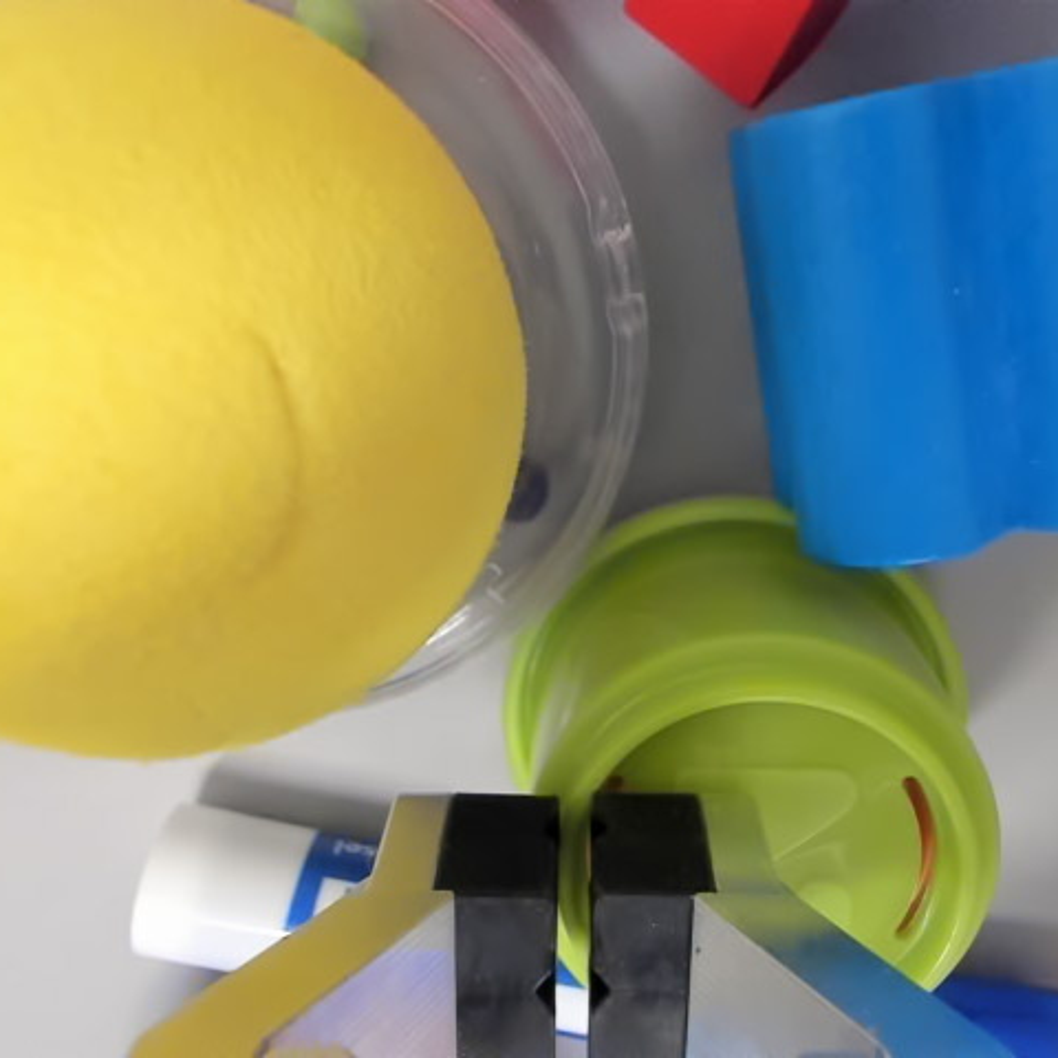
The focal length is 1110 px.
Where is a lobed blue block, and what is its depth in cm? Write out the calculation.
Location: (979, 298)
Edges: (956, 80), (1017, 532)
Size in the image = sqrt((1017 - 956)^2 + (532 - 80)^2) = 456 px
Real size ≈ 4.0 cm
Distance = focal length * real size / size in the image = 1110 * 4.0 / 456 = 9.7 cm
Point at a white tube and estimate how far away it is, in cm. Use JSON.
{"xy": [228, 882], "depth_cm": 12.9}
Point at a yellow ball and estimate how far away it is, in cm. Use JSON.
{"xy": [153, 375], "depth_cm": 7.2}
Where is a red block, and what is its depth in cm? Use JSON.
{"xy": [735, 34], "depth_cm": 9.8}
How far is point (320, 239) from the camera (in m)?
0.076
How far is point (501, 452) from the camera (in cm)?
9.0
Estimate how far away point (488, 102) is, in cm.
12.0
